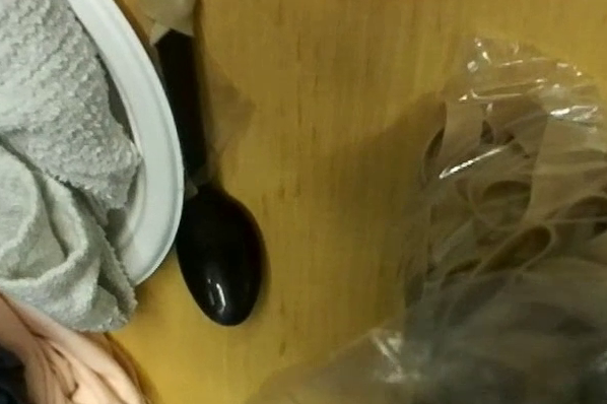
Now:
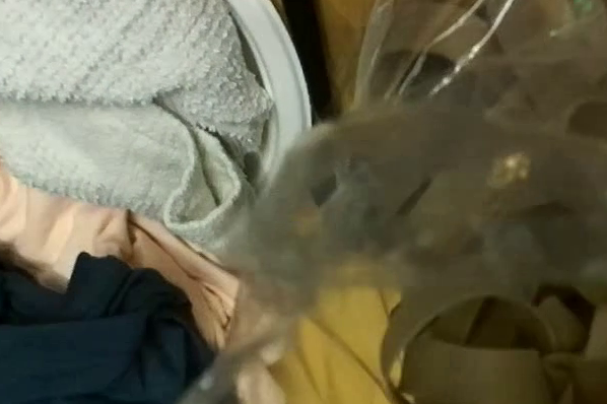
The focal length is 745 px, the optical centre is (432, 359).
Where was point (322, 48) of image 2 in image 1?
[200, 107]
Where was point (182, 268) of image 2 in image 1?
[25, 325]
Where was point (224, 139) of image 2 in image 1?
[79, 191]
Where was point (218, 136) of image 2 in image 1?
[71, 187]
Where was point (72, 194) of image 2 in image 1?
out of view
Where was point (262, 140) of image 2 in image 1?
[128, 197]
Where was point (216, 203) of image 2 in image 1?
[62, 260]
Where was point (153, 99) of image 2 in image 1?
out of view
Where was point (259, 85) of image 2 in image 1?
[127, 138]
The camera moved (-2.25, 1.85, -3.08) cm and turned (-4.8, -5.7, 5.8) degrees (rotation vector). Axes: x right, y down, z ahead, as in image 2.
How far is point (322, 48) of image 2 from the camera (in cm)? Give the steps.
Match in image 1: (200, 107)
Lens distortion: small
Without the rotation = (200, 107) rotated by (4.8, 5.7, -5.8) degrees = (246, 65)
Disparity in x = 246 − 322 = -76 px
Pixels from centre = 246 − 432 = -186 px
Depth = (focal length × move right − pixels from centre × move ahead) ÷ disparity = (745 × (-2.25) − (-186) × (-3.08)) ÷ (-76) = (-1676.25 − 572.88) ÷ (-76) = -2249.13 ÷ (-76) = 29.6 cm
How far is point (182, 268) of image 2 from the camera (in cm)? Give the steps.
Match in image 1: (25, 325)
Lens distortion: small
Without the rotation = (25, 325) rotated by (4.8, 5.7, -5.8) degrees = (110, 301)
Disparity in x = 110 − 182 = -72 px
Pixels from centre = 110 − 432 = -322 px
Depth = (focal length × move right − pixels from centre × move ahead) ÷ disparity = (745 × (-2.25) − (-322) × (-3.08)) ÷ (-72) = (-1676.25 − 991.76) ÷ (-72) = -2668.01 ÷ (-72) = 37.1 cm
